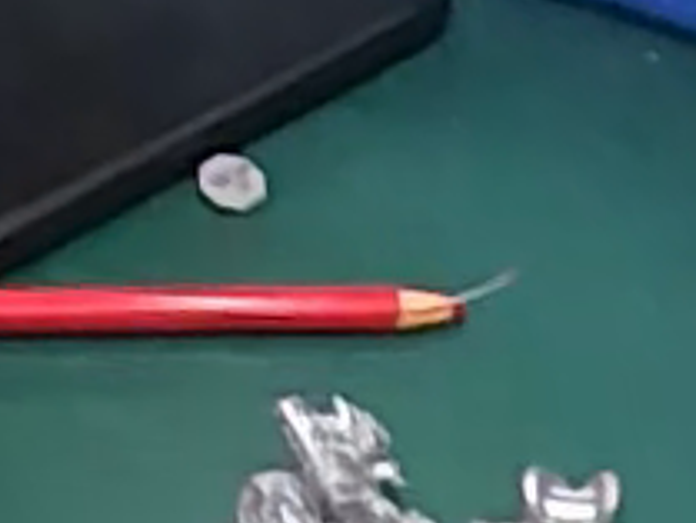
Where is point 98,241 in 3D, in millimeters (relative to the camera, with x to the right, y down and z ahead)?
(-52, -4, 423)

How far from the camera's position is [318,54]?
1.508ft

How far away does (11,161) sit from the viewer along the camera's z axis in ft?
1.38

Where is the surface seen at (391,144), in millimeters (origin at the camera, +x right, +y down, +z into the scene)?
(10, -26, 456)

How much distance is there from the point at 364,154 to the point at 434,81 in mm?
34

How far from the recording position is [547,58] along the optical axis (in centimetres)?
48.6

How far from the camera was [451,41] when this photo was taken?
19.29 inches

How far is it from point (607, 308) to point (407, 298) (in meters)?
0.04

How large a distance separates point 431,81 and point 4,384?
0.13m

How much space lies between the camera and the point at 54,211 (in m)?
0.41

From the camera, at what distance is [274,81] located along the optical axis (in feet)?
1.47

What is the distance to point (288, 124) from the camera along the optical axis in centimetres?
45.2

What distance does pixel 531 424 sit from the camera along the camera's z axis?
40.6 centimetres

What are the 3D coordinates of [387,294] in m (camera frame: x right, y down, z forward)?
(0.008, 0.007, 0.414)

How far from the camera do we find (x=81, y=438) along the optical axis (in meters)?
0.39
